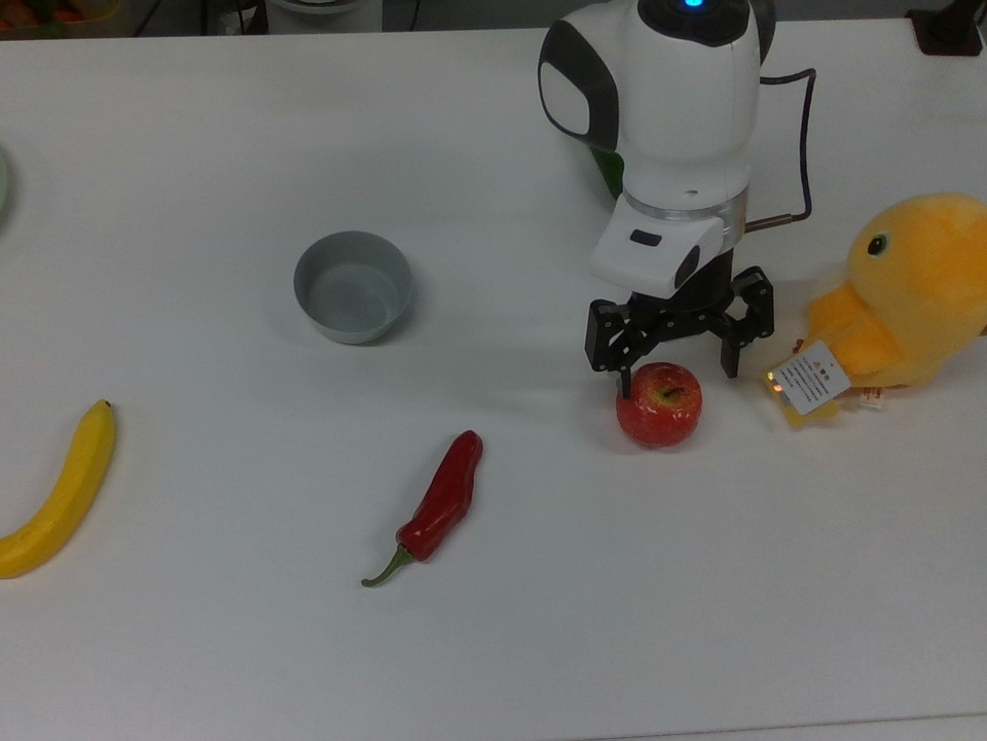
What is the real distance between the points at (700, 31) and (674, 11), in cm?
2.3
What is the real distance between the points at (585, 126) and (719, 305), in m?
0.196
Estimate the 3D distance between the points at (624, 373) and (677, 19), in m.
0.314
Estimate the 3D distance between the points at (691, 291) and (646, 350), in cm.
8.1
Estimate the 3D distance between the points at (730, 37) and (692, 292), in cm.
19.9
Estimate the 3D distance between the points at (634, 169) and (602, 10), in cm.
11.1
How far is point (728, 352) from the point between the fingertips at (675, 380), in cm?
5.1
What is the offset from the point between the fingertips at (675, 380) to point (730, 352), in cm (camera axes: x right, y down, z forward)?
3.8, -2.4, -2.9
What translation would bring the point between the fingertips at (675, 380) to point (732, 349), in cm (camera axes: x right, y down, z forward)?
3.8, -2.7, -3.4
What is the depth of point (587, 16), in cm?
64.8
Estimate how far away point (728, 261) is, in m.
0.696
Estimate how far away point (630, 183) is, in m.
0.662
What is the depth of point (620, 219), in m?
0.664
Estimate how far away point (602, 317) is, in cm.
74.6
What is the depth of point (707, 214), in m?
0.639
